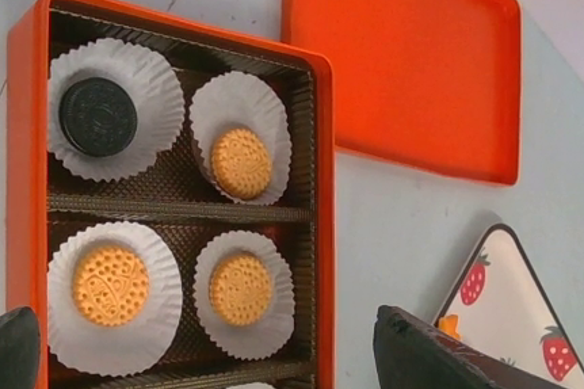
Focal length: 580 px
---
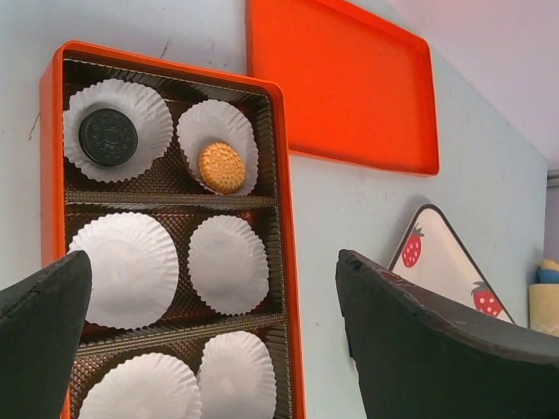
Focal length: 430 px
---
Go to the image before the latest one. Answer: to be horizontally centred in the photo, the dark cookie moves right.
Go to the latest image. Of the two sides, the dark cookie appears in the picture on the left.
